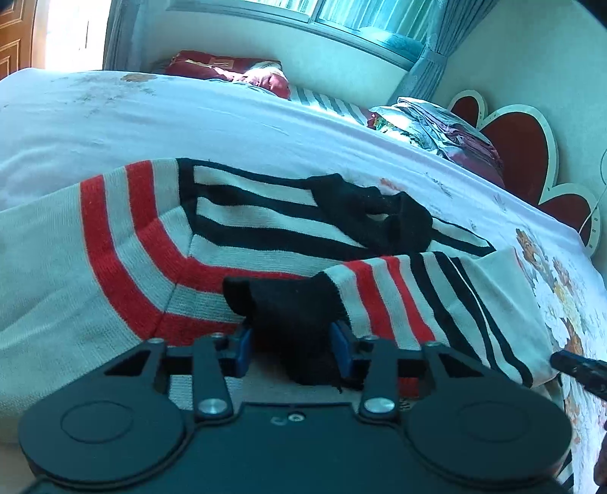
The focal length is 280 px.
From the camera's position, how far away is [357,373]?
98 millimetres

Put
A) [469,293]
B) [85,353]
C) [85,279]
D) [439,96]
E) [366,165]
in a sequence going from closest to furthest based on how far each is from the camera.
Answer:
[85,353] < [85,279] < [469,293] < [366,165] < [439,96]

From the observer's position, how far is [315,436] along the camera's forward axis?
0.168 ft

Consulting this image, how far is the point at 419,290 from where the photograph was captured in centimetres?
22.8

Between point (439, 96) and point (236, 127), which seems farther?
point (439, 96)

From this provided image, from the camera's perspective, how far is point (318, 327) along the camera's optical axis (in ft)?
0.505

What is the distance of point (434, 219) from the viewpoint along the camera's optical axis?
0.321 m

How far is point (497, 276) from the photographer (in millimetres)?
284

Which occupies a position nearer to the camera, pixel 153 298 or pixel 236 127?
pixel 153 298

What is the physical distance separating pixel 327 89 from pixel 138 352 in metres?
1.913

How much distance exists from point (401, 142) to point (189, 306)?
1.628ft

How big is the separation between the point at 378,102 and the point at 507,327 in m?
1.888

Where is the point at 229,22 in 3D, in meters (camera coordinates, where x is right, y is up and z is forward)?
(-0.402, 1.397, 1.210)

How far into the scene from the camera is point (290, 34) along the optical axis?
132.4 cm

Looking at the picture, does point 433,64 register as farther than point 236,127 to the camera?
Yes

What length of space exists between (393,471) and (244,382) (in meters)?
0.111

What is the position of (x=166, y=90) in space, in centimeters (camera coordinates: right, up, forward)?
(-19.4, 24.8, 33.2)

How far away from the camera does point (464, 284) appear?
24.8 centimetres

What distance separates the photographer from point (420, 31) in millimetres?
1381

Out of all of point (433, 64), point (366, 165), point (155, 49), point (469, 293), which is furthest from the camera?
point (433, 64)

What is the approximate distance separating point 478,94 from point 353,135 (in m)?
1.739

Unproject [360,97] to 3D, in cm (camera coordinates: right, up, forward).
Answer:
(42.5, 108.7, 166.0)

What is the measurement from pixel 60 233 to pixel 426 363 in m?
0.219
